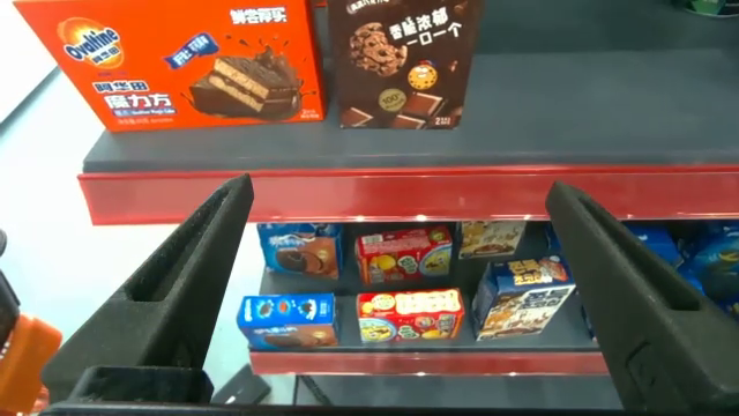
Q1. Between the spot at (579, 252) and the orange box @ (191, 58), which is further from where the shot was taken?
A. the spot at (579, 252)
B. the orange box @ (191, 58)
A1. B. the orange box @ (191, 58)

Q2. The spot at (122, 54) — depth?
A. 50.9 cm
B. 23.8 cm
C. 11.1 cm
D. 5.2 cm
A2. B. 23.8 cm

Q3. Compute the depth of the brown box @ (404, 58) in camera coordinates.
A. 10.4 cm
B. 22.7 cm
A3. B. 22.7 cm

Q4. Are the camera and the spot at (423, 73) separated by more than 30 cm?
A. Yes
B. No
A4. B. No

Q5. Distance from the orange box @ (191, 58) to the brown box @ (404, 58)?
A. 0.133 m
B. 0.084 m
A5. A. 0.133 m

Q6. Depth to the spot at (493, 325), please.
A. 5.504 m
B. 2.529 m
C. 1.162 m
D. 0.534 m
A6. D. 0.534 m

